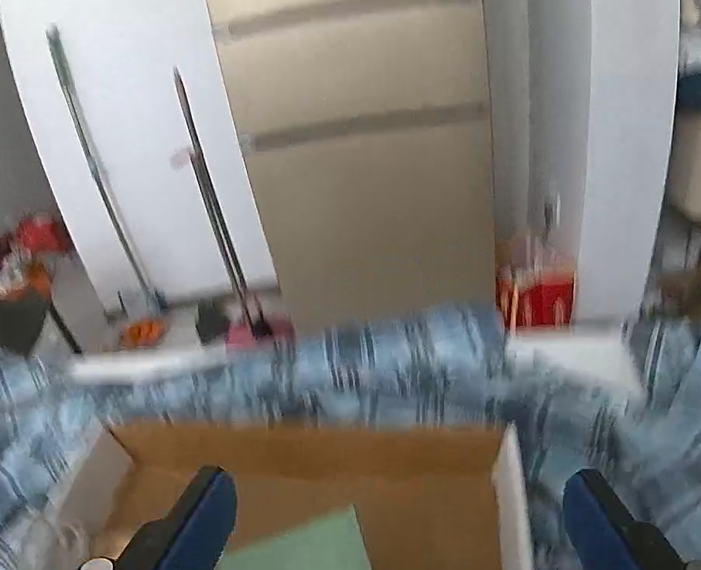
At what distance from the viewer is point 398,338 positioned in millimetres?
337

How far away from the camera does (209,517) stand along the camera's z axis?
0.089 meters

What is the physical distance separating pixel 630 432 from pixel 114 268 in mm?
1852

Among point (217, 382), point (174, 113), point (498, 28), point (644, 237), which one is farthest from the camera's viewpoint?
point (174, 113)

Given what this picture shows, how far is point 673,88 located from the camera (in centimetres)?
87.3

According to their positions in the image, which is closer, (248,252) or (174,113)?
(174,113)

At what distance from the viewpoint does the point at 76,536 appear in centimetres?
21.0

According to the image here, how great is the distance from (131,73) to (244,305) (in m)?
0.847

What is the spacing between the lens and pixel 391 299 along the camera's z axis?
1.154 meters

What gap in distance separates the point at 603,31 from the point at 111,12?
1.376m

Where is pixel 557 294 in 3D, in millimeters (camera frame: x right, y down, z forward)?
(558, 17, 1205)

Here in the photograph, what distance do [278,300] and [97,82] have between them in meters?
1.011

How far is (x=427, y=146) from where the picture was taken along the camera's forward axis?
0.942 m

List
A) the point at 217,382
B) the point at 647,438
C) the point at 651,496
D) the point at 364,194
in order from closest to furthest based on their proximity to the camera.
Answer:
the point at 651,496
the point at 647,438
the point at 217,382
the point at 364,194

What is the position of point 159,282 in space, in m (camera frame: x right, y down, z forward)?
(-0.742, -0.026, 1.751)

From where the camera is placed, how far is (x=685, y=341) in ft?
0.866

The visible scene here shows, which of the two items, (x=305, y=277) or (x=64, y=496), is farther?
(x=305, y=277)

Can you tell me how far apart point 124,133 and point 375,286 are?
1014 millimetres

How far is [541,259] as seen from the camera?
1.256 metres

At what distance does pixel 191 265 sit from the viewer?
5.595 feet

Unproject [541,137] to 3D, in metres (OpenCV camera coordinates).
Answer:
(0.564, -0.463, 1.318)

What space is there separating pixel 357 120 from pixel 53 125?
3.894 feet

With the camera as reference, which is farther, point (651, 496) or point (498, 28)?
point (498, 28)
